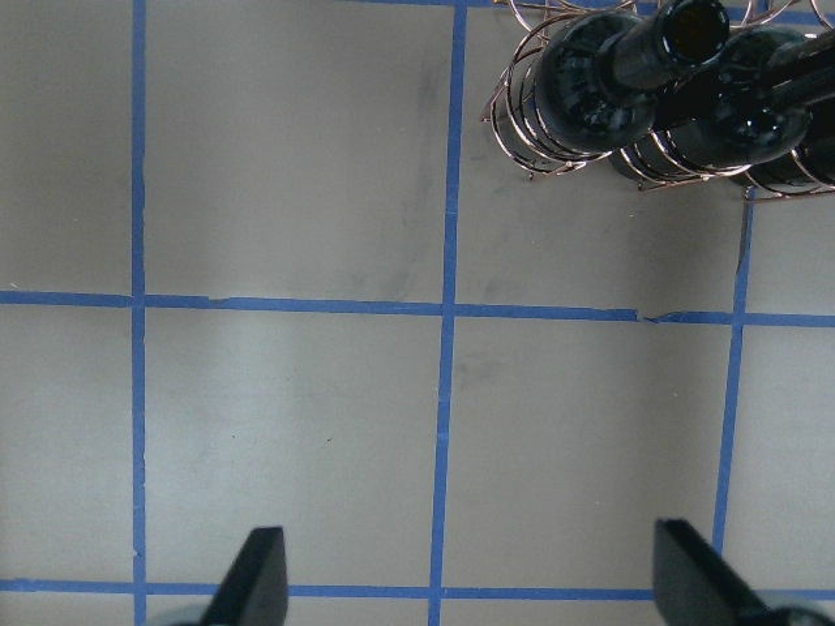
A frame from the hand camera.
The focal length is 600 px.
Q: How much more forward travel do the fingers need to be level with the point at 522,124, in cm?
A: 24.0 centimetres
Q: The point at 522,124, relative to the gripper: left side or right side?
A: right
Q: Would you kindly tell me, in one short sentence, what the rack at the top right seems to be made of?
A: It seems to be made of copper-coloured metal wire.
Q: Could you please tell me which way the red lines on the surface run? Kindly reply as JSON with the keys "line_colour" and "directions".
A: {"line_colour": "blue, not red", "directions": ["horizontal", "vertical"]}
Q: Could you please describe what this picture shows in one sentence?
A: The picture looks down on a pale grey surface marked with a grid of blue lines, with dark bottles in a coppery wire rack at the top right and two blurry dark gripper fingers at the bottom edge.
Q: For the tool to point directly at the point at 522,124, does it move up or down in the camera picture?
A: up
